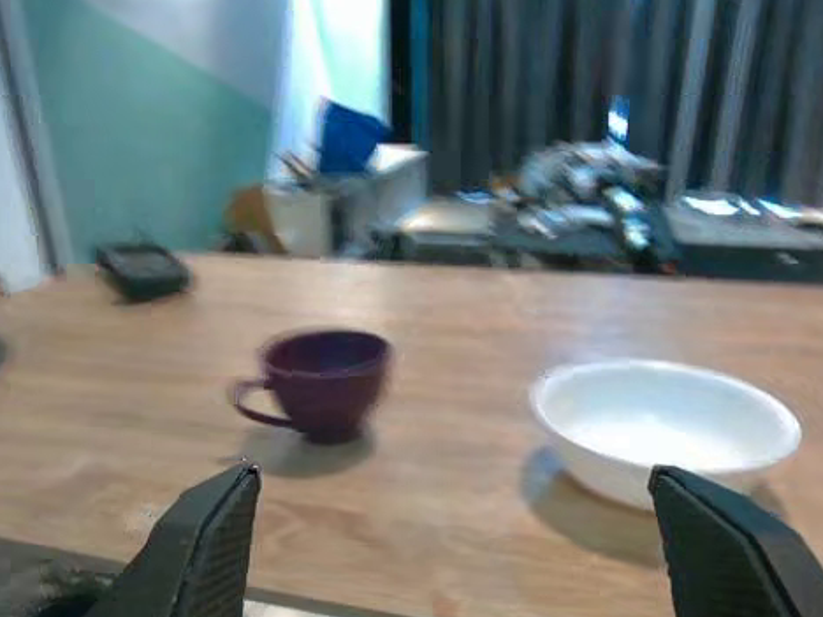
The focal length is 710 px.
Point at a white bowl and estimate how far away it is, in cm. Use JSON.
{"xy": [619, 417], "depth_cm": 49.4}
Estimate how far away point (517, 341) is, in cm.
70.2
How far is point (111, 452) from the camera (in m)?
0.520
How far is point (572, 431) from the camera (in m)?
0.471
